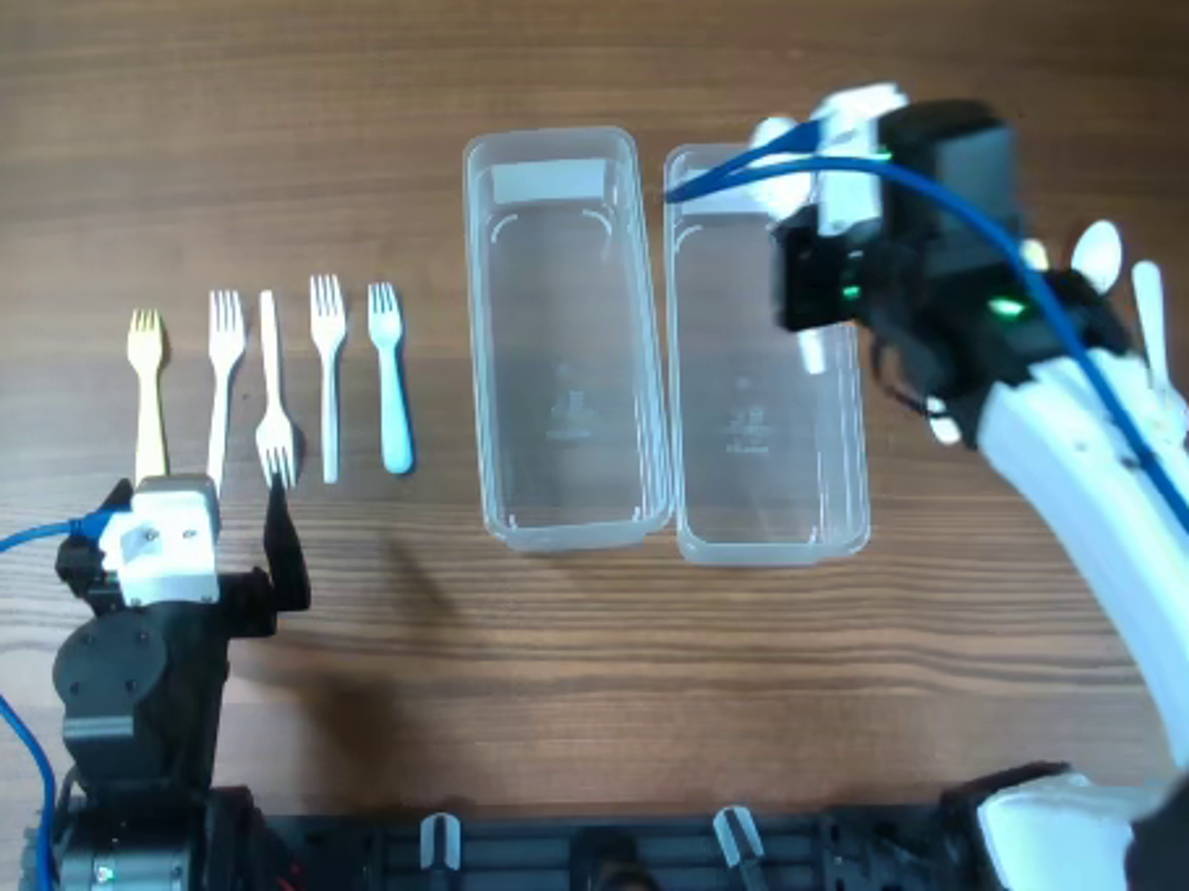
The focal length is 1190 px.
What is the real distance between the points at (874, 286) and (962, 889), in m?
0.37
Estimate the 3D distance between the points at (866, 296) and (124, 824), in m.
0.48
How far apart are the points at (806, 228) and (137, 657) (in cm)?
43.3
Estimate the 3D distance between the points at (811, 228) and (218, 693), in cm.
43.6
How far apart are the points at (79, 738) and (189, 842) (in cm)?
8.2
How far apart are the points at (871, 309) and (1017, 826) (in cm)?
29.2
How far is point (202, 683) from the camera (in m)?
0.68
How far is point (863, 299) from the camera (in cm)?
66.4
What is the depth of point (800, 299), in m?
0.71
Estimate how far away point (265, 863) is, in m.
0.71
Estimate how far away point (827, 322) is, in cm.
71.7
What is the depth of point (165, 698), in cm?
60.6
